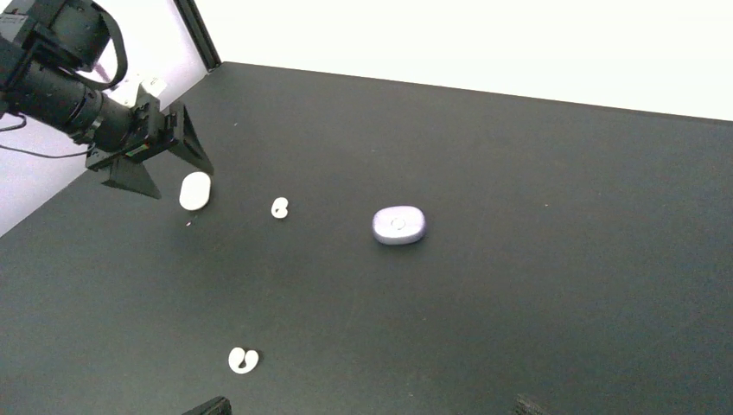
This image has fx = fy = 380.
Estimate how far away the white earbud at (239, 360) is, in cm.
39.3
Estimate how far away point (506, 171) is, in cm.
49.1
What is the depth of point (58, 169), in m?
0.66
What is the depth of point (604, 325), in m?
0.34
